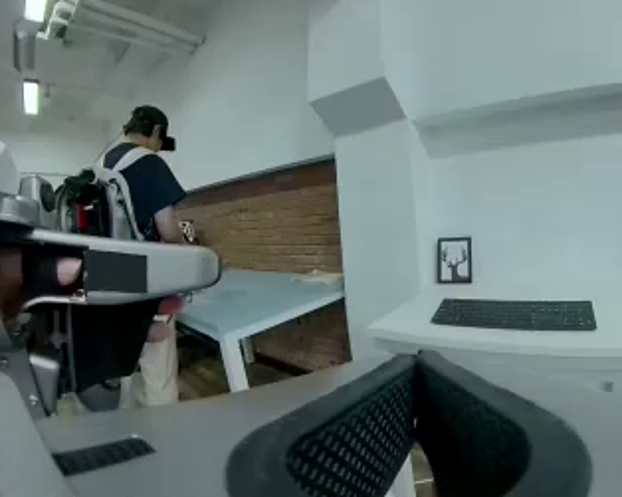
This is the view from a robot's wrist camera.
Could you estimate how far the spot at (357,157) is from the camera? A rough figure will do. 131 centimeters
Could you estimate how far the keyboard at (514,315) is from the camera? A rough figure will do. 67 centimeters
Could you estimate how far the spot at (347,210) is from the camera? A rough figure will do. 139 centimeters
